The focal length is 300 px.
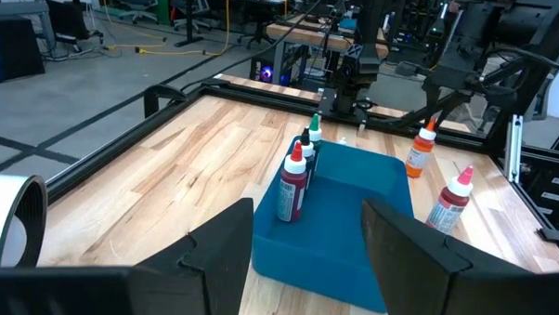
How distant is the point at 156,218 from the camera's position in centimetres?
40.7

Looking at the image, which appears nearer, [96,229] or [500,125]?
[96,229]

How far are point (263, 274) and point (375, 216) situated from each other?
0.286 meters

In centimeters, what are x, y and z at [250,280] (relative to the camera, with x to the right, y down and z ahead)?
(-3.4, 14.1, 34.4)

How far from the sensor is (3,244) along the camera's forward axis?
19.6 centimetres

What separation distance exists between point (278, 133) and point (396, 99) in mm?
2970

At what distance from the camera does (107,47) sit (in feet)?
11.923

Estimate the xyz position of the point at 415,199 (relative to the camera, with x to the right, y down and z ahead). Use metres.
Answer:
(0.240, 0.074, 0.525)

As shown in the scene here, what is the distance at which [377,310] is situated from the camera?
1.062 feet

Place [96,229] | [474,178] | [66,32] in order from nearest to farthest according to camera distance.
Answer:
[96,229]
[474,178]
[66,32]

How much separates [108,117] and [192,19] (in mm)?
3129

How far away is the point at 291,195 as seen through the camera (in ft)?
1.322

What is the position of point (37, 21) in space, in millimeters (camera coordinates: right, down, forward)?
(-2507, -1406, 3119)

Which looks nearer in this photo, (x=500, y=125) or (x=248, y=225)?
(x=248, y=225)

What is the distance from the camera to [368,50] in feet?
2.188

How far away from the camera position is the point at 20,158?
179.0cm

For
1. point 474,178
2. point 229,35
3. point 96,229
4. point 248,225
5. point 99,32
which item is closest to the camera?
point 248,225

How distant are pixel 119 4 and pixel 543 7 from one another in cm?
591.4

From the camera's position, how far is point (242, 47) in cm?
443.0

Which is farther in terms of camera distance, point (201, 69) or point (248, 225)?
point (201, 69)

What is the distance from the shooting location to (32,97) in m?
2.451

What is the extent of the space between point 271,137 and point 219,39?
14.820ft

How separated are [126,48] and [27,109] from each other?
1813mm
